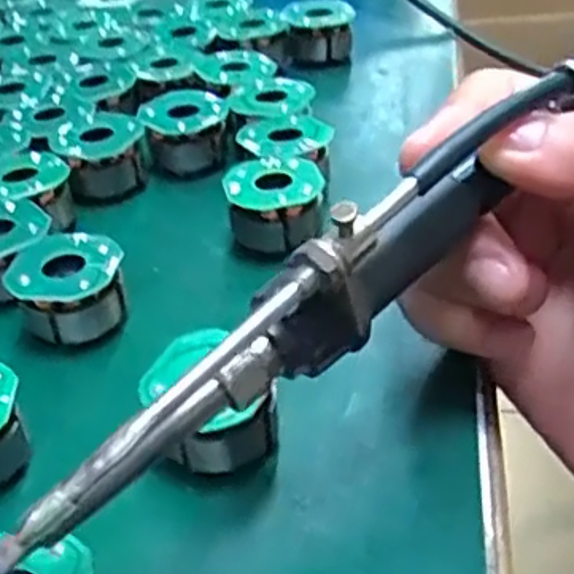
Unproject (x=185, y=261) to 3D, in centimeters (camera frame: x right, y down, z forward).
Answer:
(-3.2, -0.8, 28.4)

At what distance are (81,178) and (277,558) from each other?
17.1cm

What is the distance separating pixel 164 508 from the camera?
20.2cm

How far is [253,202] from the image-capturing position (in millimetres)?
271

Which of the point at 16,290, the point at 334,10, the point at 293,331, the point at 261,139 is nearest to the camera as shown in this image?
the point at 293,331

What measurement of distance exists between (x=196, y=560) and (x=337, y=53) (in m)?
0.273

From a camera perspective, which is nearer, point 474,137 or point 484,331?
point 474,137

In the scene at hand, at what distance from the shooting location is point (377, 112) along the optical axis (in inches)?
14.34

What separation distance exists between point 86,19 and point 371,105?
140 mm

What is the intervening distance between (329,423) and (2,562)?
0.092 metres

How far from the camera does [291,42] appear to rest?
0.398m

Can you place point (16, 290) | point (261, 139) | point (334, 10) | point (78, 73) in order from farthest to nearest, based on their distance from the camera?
point (334, 10)
point (78, 73)
point (261, 139)
point (16, 290)

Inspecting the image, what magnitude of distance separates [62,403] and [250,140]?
116 millimetres

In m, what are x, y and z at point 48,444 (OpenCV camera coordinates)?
(-0.060, 0.040, 0.223)

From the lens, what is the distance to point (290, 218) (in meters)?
0.275

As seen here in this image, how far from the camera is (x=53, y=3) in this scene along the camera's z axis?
0.435 meters

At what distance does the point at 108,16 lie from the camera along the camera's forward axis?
0.411m

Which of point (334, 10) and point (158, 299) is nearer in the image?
point (158, 299)

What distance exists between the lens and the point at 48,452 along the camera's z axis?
0.221 metres

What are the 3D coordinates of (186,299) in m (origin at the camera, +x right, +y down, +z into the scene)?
(-0.030, 0.004, 0.269)

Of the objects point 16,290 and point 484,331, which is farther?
point 16,290

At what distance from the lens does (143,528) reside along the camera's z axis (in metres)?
0.198

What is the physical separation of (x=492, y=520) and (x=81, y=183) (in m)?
0.188
